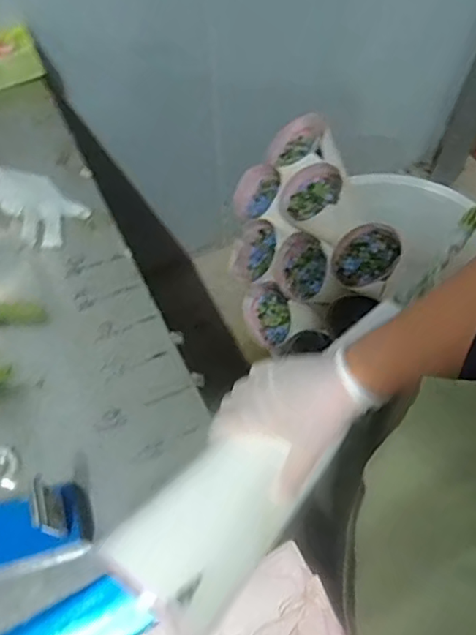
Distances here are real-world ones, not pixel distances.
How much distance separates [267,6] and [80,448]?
0.902m

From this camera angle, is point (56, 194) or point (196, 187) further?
point (196, 187)

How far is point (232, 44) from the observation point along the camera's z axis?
1.128 metres

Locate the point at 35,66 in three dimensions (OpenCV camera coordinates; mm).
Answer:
(-281, -348, 803)

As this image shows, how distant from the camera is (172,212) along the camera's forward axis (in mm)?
1353

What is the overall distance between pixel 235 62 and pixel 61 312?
732mm

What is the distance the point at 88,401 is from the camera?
0.627 metres

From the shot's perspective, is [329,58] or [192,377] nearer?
[192,377]

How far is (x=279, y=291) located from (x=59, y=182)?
40.5 cm

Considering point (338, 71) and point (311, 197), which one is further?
point (338, 71)

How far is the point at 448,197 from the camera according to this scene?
1.149 metres

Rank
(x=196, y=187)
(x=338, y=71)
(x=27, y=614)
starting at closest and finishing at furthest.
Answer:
(x=27, y=614) < (x=338, y=71) < (x=196, y=187)

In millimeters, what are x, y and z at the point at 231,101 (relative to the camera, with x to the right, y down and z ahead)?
(-14, -458, 1223)

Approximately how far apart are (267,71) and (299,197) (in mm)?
358

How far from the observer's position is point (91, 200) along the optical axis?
757 millimetres

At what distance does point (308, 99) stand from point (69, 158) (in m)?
0.666

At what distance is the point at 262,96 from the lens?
1231 millimetres

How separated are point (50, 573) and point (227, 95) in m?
0.992

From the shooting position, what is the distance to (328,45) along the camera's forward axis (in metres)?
1.154

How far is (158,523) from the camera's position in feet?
1.878

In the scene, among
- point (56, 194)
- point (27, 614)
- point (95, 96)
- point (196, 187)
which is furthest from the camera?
point (196, 187)

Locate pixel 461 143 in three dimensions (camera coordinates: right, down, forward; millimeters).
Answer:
(544, -425, 1398)

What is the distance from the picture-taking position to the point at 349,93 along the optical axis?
1.265 meters
